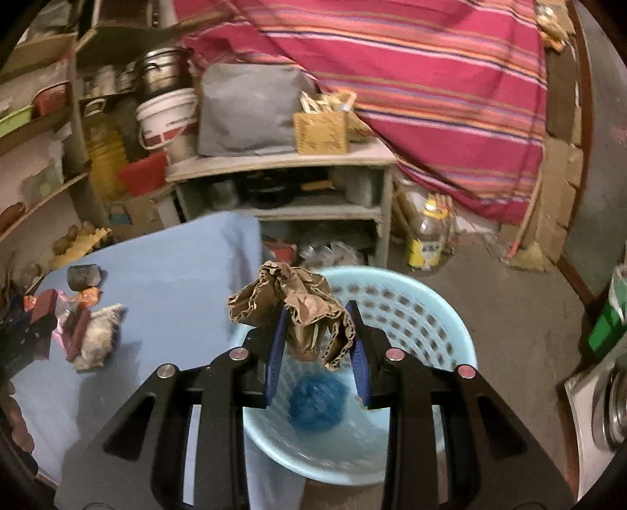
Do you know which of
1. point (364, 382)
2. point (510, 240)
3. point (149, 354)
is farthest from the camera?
point (510, 240)

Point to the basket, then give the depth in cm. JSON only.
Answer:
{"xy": [439, 314], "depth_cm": 25.2}

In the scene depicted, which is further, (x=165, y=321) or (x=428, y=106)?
(x=428, y=106)

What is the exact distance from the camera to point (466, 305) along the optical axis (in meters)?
0.839

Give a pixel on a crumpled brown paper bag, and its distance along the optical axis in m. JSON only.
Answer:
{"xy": [298, 306], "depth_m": 0.109}

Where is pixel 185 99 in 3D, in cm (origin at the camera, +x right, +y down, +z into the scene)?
(-54.1, -64.1, 78.0)

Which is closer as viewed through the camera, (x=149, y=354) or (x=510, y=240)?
(x=149, y=354)

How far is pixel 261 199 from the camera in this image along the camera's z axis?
838 mm

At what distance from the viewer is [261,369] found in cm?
7.1

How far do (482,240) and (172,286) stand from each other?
4.931 feet

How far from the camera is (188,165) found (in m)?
0.839

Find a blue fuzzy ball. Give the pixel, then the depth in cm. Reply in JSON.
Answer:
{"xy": [318, 404], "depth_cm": 33.0}

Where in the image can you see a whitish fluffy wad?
(98, 337)

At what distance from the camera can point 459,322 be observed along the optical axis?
0.222m

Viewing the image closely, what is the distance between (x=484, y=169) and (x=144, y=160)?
1.467 m

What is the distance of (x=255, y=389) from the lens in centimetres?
6.4

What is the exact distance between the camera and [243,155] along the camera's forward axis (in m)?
0.797

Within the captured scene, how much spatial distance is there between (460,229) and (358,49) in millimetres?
1093

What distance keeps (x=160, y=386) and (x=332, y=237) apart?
3.170 feet

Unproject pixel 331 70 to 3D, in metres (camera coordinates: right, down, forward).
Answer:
(0.073, -0.709, 0.769)

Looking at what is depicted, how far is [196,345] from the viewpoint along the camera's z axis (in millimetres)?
248
